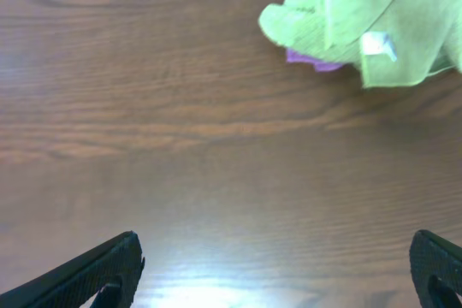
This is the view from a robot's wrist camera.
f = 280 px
Question: To move the small white tag @ [377, 45] away from the middle of the image, do I slide it left or right?
Answer: right

Question: As the wrist camera sees it, which direction, left or right, takes the gripper away from contact with the small white tag @ [377, 45]?
Answer: left

